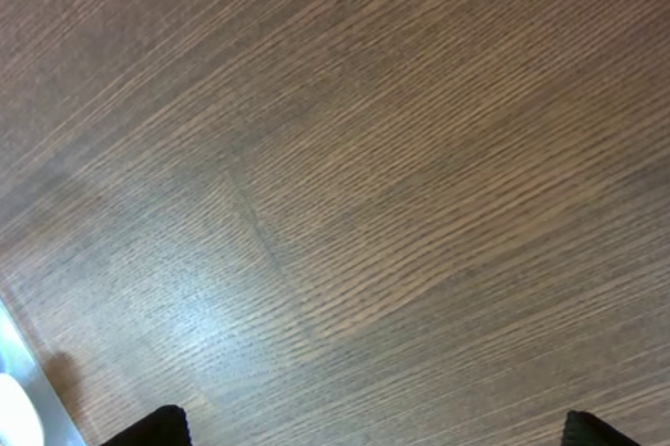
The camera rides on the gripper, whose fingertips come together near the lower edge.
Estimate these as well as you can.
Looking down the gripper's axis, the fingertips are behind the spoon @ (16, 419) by 13.9cm.
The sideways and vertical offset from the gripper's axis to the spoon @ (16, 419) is 20.3cm left and 13.1cm down.
